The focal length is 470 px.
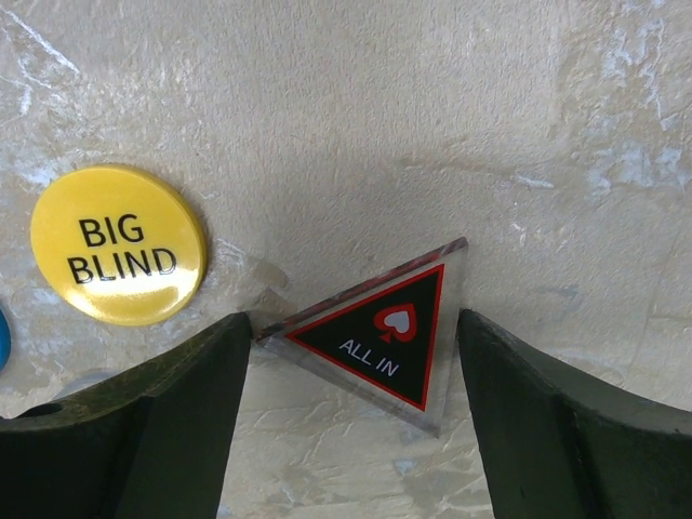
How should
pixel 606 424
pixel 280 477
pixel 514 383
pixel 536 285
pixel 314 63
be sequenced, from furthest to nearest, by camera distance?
1. pixel 280 477
2. pixel 536 285
3. pixel 314 63
4. pixel 514 383
5. pixel 606 424

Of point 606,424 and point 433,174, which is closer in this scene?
point 606,424

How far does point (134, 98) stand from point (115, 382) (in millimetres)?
78

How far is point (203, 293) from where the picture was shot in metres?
0.15

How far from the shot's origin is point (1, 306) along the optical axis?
15.2cm

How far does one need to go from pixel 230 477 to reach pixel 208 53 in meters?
0.15

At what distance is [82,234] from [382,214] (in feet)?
0.28

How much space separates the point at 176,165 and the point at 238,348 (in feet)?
0.18

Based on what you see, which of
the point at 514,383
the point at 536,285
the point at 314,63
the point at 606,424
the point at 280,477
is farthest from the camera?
the point at 280,477

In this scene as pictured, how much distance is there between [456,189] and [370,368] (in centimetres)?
6.4

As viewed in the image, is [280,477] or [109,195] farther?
[280,477]

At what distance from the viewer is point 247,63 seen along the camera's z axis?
12.3 cm

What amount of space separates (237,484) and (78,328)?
8.3cm

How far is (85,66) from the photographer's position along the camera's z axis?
0.408ft

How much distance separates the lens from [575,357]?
0.507 feet

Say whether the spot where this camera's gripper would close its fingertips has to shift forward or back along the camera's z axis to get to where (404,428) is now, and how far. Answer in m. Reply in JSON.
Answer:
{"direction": "forward", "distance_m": 0.019}

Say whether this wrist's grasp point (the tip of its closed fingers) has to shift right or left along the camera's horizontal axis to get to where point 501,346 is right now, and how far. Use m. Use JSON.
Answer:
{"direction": "right", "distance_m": 0.036}

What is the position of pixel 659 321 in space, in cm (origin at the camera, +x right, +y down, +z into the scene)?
(10.2, 2.0, 14.9)

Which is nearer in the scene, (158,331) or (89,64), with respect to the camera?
(89,64)

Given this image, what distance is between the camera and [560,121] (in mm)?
126

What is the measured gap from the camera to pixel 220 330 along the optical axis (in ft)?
0.40

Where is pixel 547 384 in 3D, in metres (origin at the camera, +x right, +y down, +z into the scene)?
(0.038, 0.024, 0.088)

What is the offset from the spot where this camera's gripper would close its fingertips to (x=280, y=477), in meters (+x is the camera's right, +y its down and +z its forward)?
(-0.026, 0.055, 0.029)

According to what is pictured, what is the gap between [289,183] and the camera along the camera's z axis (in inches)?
5.30

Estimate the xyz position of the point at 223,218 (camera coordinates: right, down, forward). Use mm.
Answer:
(-36, -12, 139)

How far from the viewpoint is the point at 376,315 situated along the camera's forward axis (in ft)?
0.48

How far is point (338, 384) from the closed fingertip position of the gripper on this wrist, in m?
0.02
